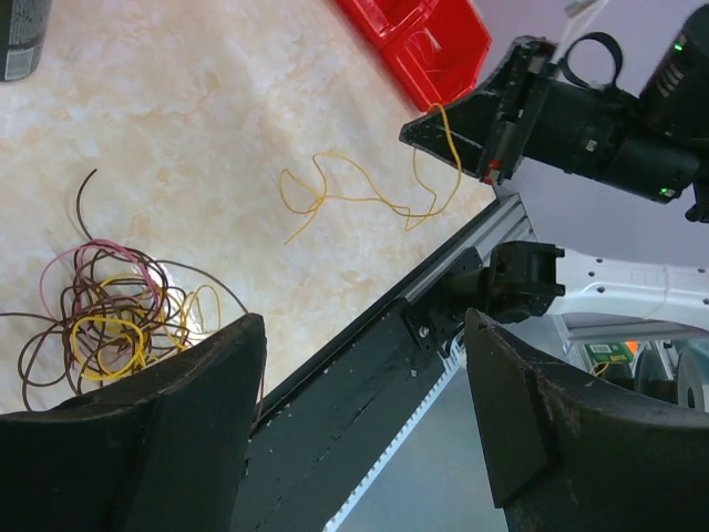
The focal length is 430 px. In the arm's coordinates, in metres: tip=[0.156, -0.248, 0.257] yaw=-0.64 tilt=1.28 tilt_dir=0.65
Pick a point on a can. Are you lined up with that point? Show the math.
Can: pixel (26, 47)
Going straight down, the gripper lands at: (144, 362)
Offset right in the image ~ -0.111 m
Offset up in the image ~ 0.183 m
Image right, in the arm's axes = (cos(yaw), sin(yaw)) = (cos(-0.64), sin(-0.64)) = (0.802, -0.597)
Image up, in the arm's axes = (-sin(yaw), cos(yaw)) = (0.597, 0.802)
Move = offset right * image right + offset up * image up = -0.111 * (0.802, -0.597) + 0.183 * (0.597, 0.802) = (0.020, 0.213) m
New position = tip + move = (0.156, -0.248) + (0.020, 0.213) = (0.176, -0.035) m
Distance to move = sqrt(0.020**2 + 0.213**2) = 0.214 m
Lined up (within 0.02 m)? 0.214 >= 0.02, so no
